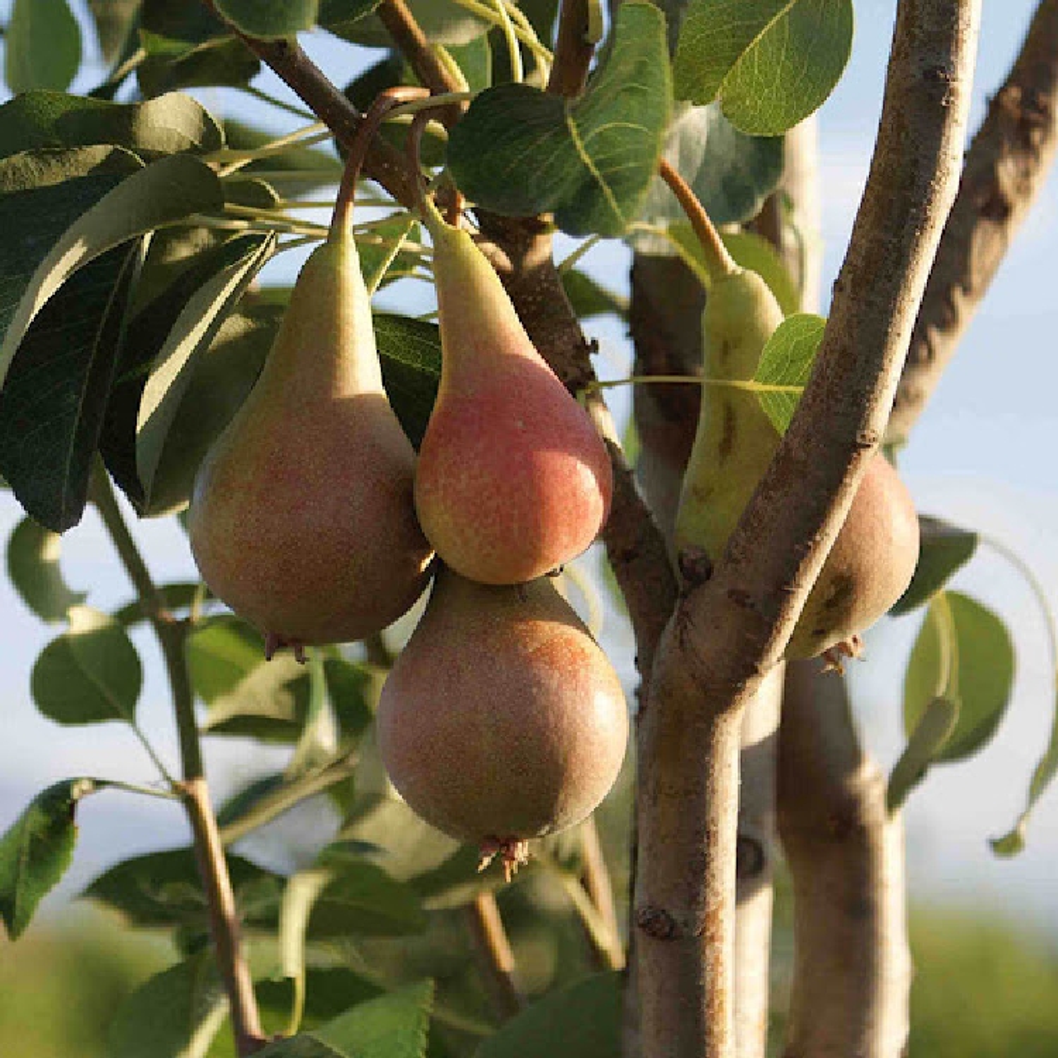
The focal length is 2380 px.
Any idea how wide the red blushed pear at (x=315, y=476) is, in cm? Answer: Maybe 4.7 centimetres.
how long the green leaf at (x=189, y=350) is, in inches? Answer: close to 2.7 inches
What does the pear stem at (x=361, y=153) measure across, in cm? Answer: Best guess: 0.4 centimetres.
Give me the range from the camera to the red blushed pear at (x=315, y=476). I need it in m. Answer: That's 0.518 metres.
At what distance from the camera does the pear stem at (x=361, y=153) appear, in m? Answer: It's 0.540 metres away.
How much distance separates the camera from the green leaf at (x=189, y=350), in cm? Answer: Looks like 55.6 centimetres.
